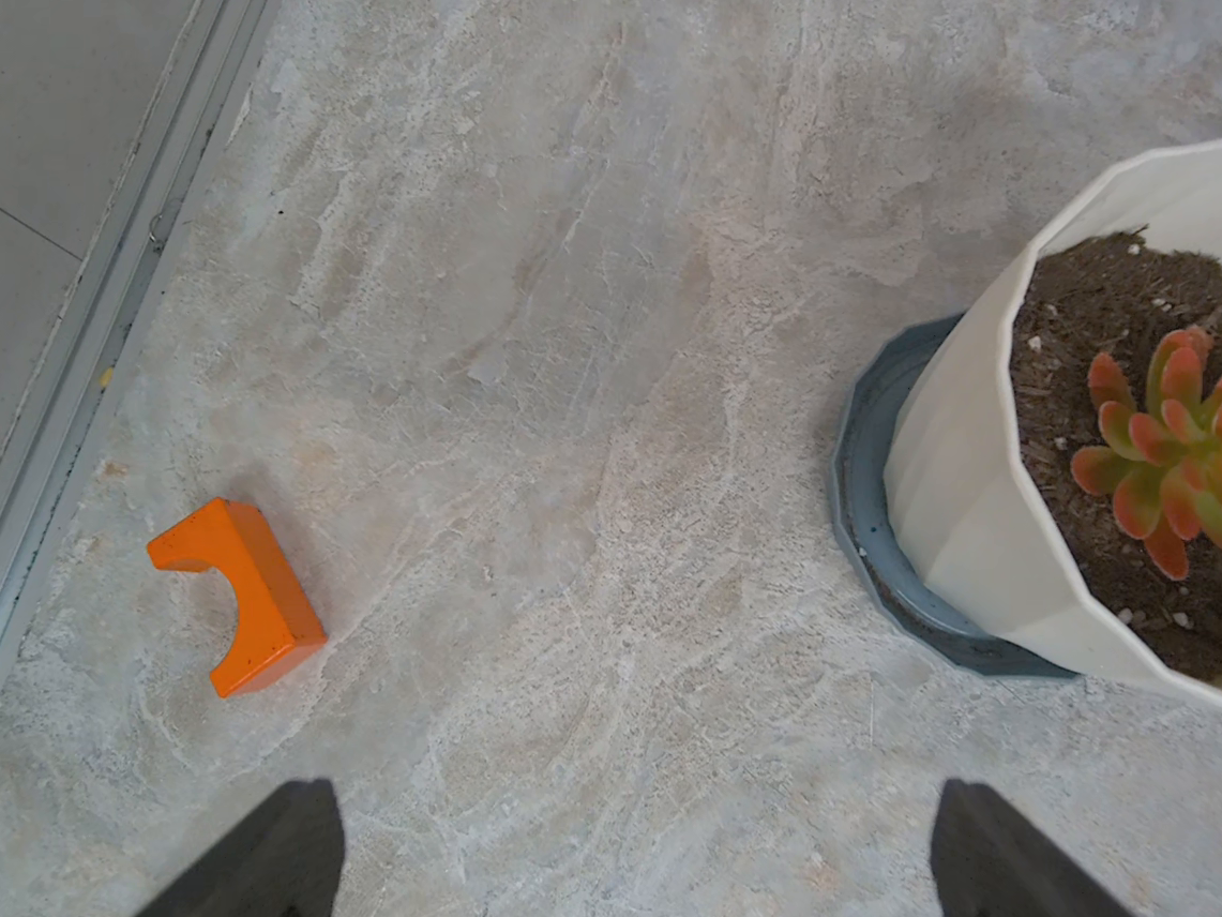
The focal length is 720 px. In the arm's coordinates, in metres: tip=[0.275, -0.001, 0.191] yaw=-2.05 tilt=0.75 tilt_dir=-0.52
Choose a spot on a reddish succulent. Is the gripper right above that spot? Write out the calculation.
Reddish succulent: at (1197, 464)
Going straight down, the gripper lands at: (623, 685)
Offset right in the image: about 0.154 m
Offset up in the image: about 0.059 m
Image right, in the arm's axes = (cos(yaw), sin(yaw)) = (cos(-2.05), sin(-2.05)) = (-0.461, -0.887)
Image up, in the arm's axes = (-sin(yaw), cos(yaw)) = (0.887, -0.461)
Move = offset right * image right + offset up * image up = 0.154 * (-0.461, -0.887) + 0.059 * (0.887, -0.461) = (-0.019, -0.164) m
Target = tip + move = (0.275, -0.001) + (-0.019, -0.164) = (0.256, -0.165) m
Length of the move = sqrt((-0.019)^2 + (-0.164)^2) = 0.165 m
Lined up (within 0.02 m)? 0.165 >= 0.02, so no
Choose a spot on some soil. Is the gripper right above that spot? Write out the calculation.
Soil: at (1112, 295)
Going straight down, the gripper lands at: (623, 685)
Offset right in the image: about 0.153 m
Offset up in the image: about 0.113 m
Image right, in the arm's axes = (cos(yaw), sin(yaw)) = (cos(-2.05), sin(-2.05)) = (-0.461, -0.887)
Image up, in the arm's axes = (-sin(yaw), cos(yaw)) = (0.887, -0.461)
Move = offset right * image right + offset up * image up = 0.153 * (-0.461, -0.887) + 0.113 * (0.887, -0.461) = (0.030, -0.188) m
Target = tip + move = (0.275, -0.001) + (0.030, -0.188) = (0.305, -0.189) m
Length of the move = sqrt(0.030^2 + (-0.188)^2) = 0.190 m
Lined up (within 0.02 m)? 0.190 >= 0.02, so no
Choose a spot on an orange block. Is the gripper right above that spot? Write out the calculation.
Orange block: at (220, 540)
Going straight down, the gripper lands at: (623, 685)
Offset right in the image: about -0.145 m
Offset up in the image: about 0.050 m
Image right, in the arm's axes = (cos(yaw), sin(yaw)) = (cos(-2.05), sin(-2.05)) = (-0.461, -0.887)
Image up, in the arm's axes = (-sin(yaw), cos(yaw)) = (0.887, -0.461)
Move = offset right * image right + offset up * image up = -0.145 * (-0.461, -0.887) + 0.050 * (0.887, -0.461) = (0.111, 0.106) m
Target = tip + move = (0.275, -0.001) + (0.111, 0.106) = (0.386, 0.105) m
Length of the move = sqrt(0.111^2 + 0.106^2) = 0.153 m
Lined up (within 0.02 m)? 0.153 >= 0.02, so no
